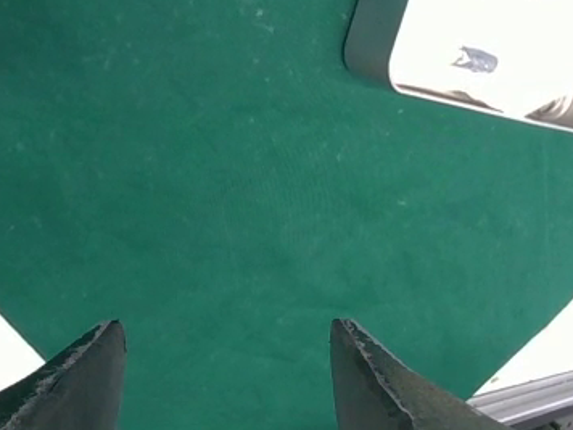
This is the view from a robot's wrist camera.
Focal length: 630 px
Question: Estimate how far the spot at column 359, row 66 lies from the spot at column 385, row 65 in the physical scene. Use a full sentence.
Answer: The straight-line distance between the spot at column 385, row 65 and the spot at column 359, row 66 is 1.7 centimetres.

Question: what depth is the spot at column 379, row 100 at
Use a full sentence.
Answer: The distance from the camera to the spot at column 379, row 100 is 30.0 centimetres.

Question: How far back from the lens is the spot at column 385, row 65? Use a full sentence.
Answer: The spot at column 385, row 65 has a depth from the camera of 25.7 centimetres.

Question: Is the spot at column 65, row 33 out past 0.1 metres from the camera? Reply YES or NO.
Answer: YES

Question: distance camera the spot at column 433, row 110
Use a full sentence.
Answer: The spot at column 433, row 110 sits 32.6 centimetres from the camera.

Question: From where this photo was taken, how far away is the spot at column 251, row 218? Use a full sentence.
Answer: The range from the camera to the spot at column 251, row 218 is 28.6 centimetres.

